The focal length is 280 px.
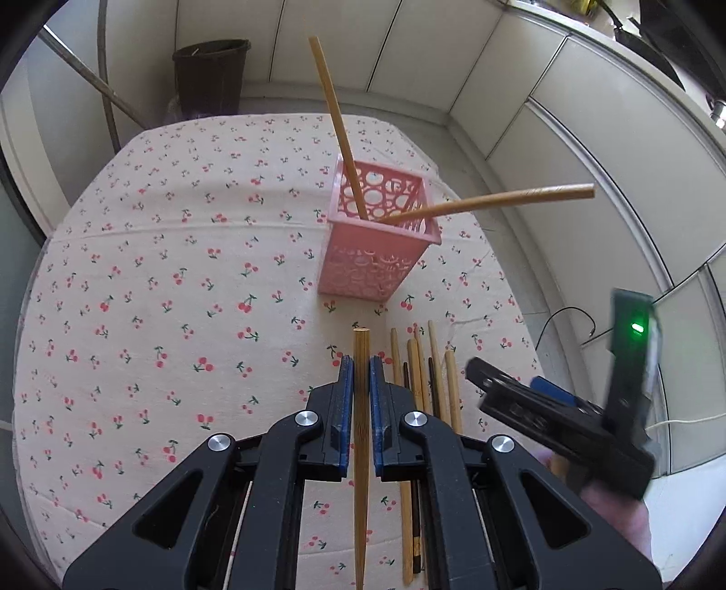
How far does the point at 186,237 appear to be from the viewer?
0.241 meters

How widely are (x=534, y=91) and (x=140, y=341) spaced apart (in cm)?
110.8

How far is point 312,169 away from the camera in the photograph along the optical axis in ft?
1.062

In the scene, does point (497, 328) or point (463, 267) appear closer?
point (497, 328)

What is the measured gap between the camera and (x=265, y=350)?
21.5 cm

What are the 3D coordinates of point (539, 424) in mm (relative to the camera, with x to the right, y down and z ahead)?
(97, 70, 120)

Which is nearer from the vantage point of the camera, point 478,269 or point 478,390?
point 478,390

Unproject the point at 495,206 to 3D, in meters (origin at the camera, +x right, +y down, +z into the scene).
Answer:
(0.080, -0.055, 0.151)

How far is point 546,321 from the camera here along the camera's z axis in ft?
2.315

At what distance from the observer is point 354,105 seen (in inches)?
39.20

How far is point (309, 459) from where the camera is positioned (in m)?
0.065

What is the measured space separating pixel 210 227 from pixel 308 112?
0.901 metres

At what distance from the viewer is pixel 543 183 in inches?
26.35

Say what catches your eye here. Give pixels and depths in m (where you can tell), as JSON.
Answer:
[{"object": "single bamboo chopstick", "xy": [361, 459], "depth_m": 0.112}, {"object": "dark bin", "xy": [211, 75]}, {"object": "cherry-print tablecloth", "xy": [159, 295], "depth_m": 0.205}, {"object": "pink perforated basket", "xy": [376, 254], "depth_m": 0.201}]

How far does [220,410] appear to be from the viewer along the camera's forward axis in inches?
7.14

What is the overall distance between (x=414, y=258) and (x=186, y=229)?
0.228m

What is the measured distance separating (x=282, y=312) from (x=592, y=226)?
0.750 metres

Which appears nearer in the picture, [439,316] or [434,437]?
[434,437]
